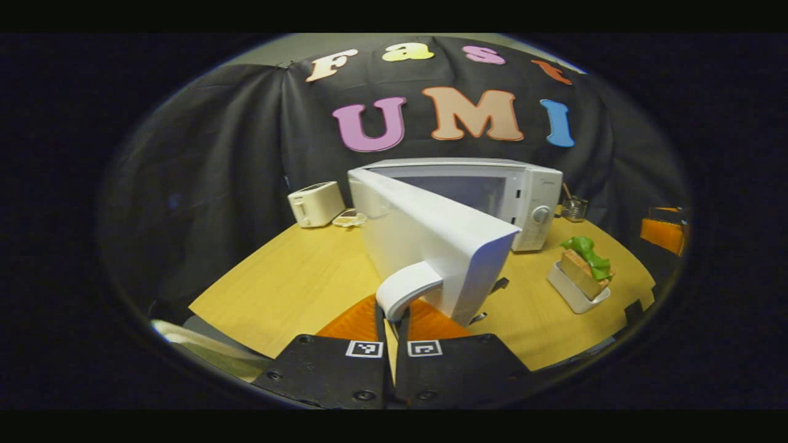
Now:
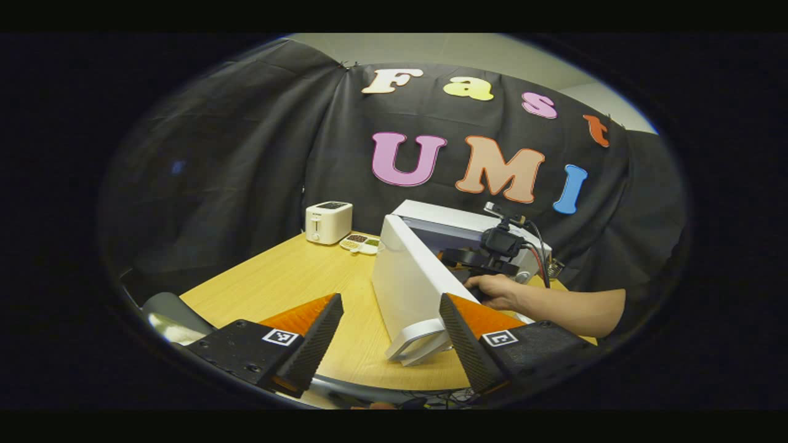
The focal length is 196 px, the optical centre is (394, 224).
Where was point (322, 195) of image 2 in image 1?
[306, 182]
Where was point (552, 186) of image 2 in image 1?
[536, 122]
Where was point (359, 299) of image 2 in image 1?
[356, 272]
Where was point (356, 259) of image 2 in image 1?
[351, 234]
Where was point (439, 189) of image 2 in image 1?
[419, 144]
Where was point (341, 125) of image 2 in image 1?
[301, 112]
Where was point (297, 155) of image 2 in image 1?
[270, 152]
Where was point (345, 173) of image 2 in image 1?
[321, 155]
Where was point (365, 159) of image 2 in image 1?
[334, 136]
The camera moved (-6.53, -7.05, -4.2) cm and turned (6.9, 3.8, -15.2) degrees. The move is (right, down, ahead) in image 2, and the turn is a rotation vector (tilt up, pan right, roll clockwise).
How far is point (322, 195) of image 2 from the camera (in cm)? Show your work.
In image 1: (306, 182)
Lens distortion: too large to triangulate
Estimated depth: about 83.8 cm
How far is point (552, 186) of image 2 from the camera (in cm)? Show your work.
In image 1: (536, 122)
Lens distortion: too large to triangulate
Estimated depth: about 65.4 cm
